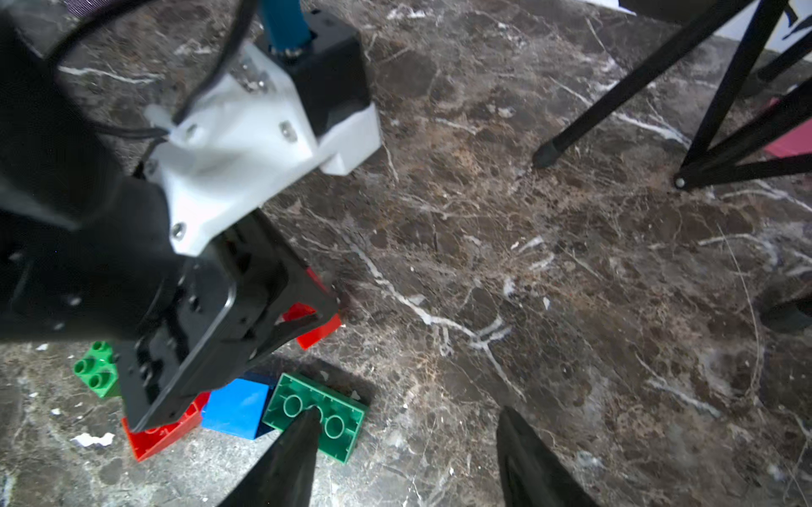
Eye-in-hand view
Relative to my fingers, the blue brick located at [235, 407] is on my left.
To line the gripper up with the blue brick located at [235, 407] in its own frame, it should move 11.2 centimetres to the left and 7.8 centimetres down.
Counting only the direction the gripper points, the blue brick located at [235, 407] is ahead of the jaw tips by 6.5 centimetres.
